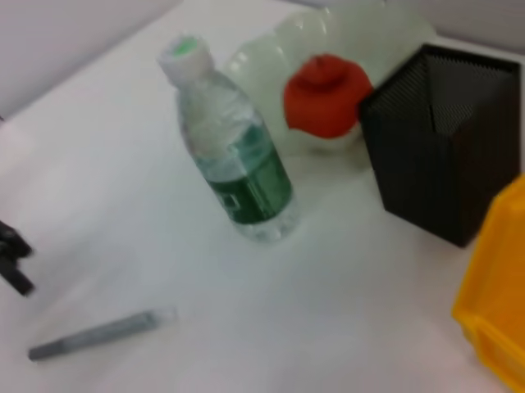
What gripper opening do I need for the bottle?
2.3 in

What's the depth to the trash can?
9.9 in

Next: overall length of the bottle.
6.8 in

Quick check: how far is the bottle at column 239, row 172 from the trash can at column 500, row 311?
7.4 in

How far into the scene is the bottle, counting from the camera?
13.9 in

